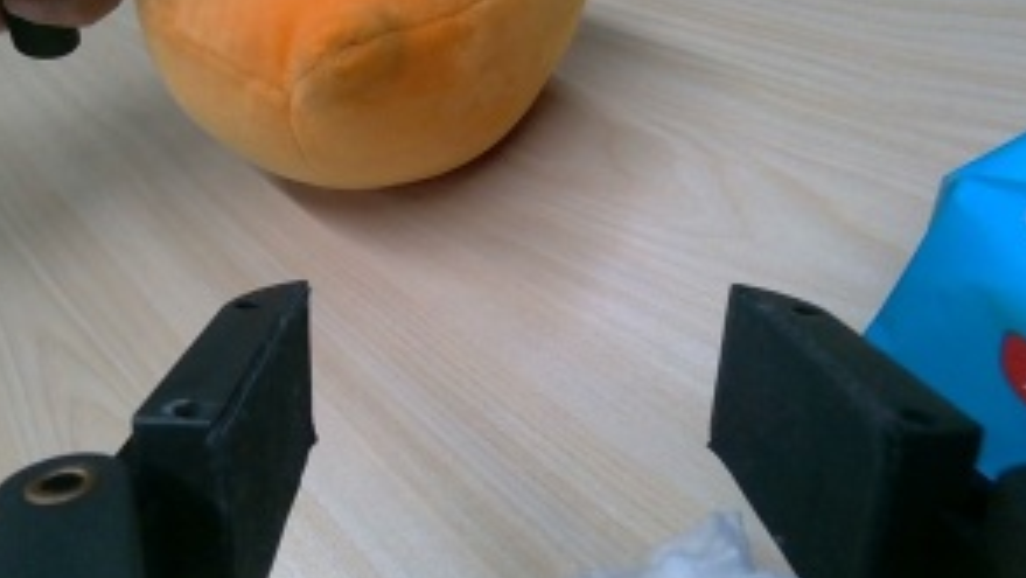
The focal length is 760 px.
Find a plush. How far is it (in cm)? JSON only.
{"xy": [362, 29], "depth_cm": 18.7}
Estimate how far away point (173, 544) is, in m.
0.071
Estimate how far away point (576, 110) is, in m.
0.260
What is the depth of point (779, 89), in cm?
23.6
